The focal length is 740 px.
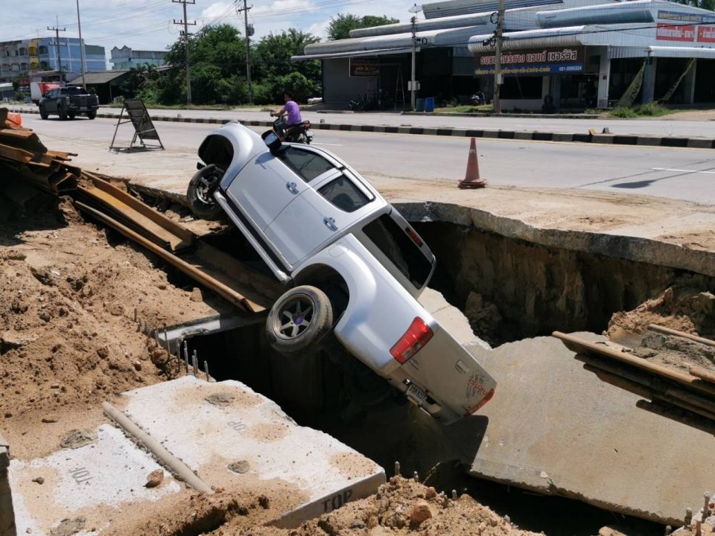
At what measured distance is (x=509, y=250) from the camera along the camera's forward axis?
8845 mm

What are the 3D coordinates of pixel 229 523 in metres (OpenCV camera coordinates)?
(-0.72, 1.44, 4.15)

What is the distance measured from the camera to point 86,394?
18.6 ft

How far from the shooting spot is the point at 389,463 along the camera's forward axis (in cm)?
766

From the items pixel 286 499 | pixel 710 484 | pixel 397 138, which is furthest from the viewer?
pixel 397 138

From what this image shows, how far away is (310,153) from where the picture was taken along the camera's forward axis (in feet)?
26.9

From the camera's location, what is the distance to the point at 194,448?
16.3 ft

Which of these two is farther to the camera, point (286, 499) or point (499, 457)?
point (499, 457)

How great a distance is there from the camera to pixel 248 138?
355 inches

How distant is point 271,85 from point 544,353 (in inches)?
1990

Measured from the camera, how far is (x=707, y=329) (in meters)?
6.36

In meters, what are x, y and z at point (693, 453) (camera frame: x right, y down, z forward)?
(2.56, 1.41, 5.68)

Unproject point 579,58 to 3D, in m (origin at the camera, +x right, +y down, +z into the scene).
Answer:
(9.88, -9.36, 33.27)

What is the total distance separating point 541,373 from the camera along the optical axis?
7.07 meters

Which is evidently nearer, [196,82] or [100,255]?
[100,255]

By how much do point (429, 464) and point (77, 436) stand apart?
10.9 feet

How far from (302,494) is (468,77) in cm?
4152

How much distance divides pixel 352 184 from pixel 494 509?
11.1ft

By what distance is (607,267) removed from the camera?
7.76m

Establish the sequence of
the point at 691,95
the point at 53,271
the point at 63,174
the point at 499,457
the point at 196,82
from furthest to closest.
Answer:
the point at 196,82, the point at 691,95, the point at 63,174, the point at 53,271, the point at 499,457

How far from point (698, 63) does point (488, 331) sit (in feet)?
119

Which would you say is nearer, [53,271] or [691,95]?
[53,271]

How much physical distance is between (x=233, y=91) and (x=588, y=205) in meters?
46.9
